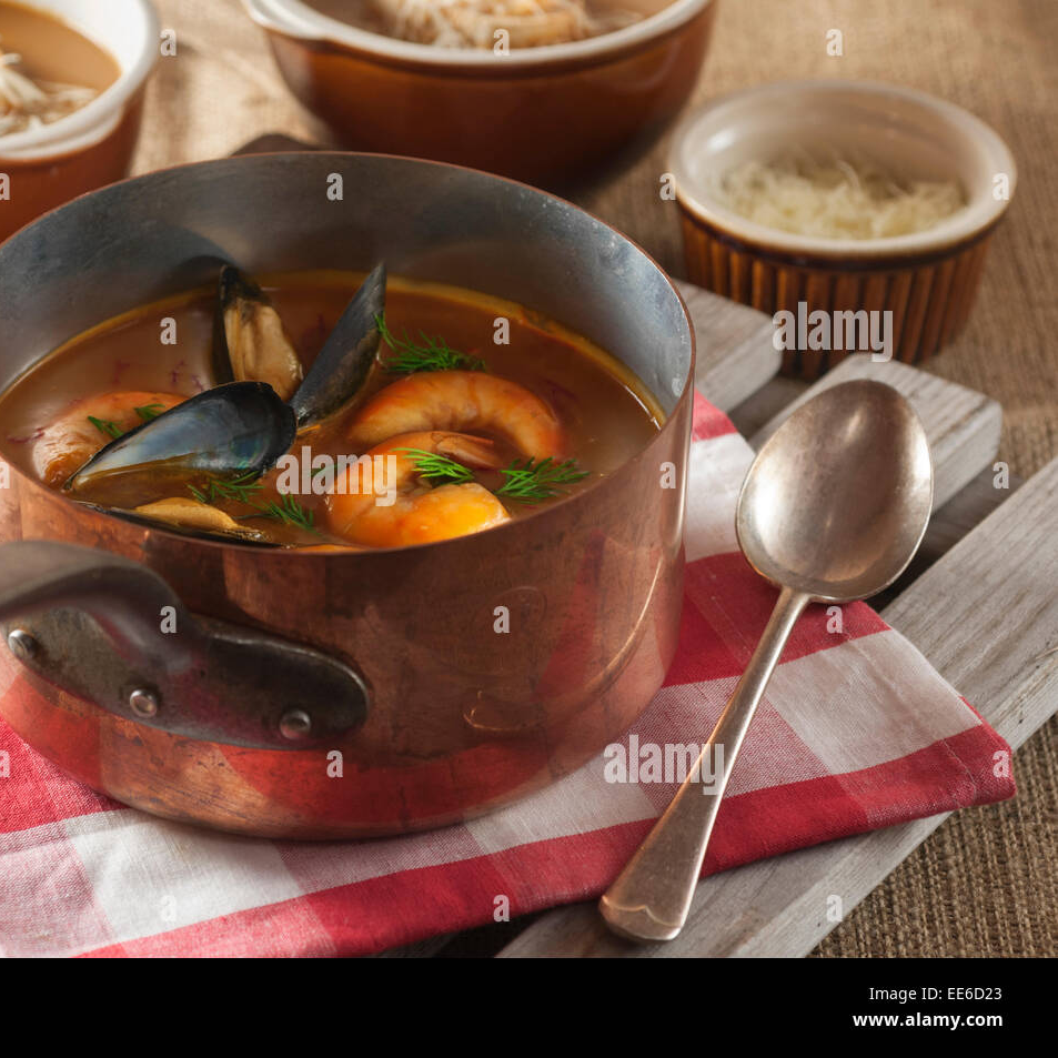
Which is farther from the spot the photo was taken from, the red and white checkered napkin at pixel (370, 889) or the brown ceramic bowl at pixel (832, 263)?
brown ceramic bowl
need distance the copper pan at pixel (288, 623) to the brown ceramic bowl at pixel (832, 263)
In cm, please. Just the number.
29.3
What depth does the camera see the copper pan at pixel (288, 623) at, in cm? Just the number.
45.5
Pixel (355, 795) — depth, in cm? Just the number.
47.8
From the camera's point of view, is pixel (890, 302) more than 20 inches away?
Yep.
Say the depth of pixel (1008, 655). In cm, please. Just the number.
54.3
